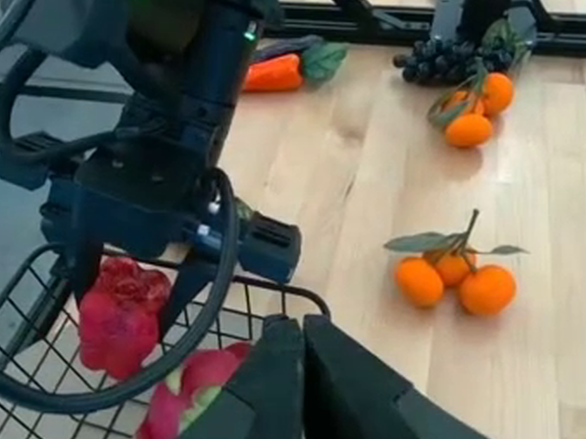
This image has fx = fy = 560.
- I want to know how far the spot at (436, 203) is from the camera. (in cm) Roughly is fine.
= 58
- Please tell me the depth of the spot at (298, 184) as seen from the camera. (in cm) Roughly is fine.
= 61
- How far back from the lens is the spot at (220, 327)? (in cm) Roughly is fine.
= 48
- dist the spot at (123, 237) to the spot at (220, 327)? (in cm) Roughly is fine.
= 24
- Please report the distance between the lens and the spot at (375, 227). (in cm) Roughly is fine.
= 56
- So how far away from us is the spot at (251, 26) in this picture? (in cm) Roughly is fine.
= 29
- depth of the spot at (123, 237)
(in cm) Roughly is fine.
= 26
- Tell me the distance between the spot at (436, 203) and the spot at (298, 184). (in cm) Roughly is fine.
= 14
